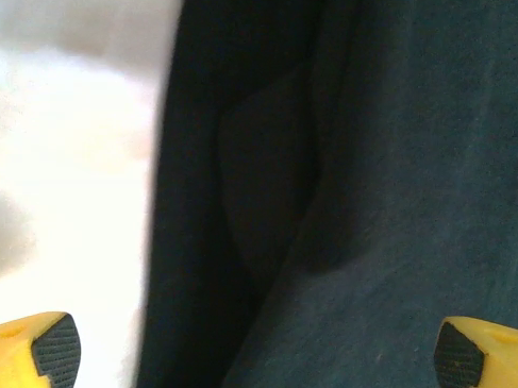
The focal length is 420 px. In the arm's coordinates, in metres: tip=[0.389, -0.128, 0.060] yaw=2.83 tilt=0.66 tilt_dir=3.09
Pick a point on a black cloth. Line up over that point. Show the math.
Black cloth: pixel (420, 179)
Going straight down, the gripper lands at: (170, 261)
Gap right in the image: about 0.101 m
Gap up in the image: about 0.013 m
Image right, in the arm's axes = (cos(yaw), sin(yaw)) = (cos(2.83), sin(2.83)) = (-0.952, 0.307)
Image up, in the arm's axes = (-sin(yaw), cos(yaw)) = (-0.307, -0.952)
Move = gap right * image right + gap up * image up = 0.101 * (-0.952, 0.307) + 0.013 * (-0.307, -0.952) = (-0.100, 0.019) m
Target = tip + move = (0.389, -0.128) + (-0.100, 0.019) = (0.289, -0.109) m
Distance to move = sqrt((-0.100)^2 + 0.019^2) = 0.102 m
Already lined up (within 0.02 m)? 0.102 >= 0.02, so no
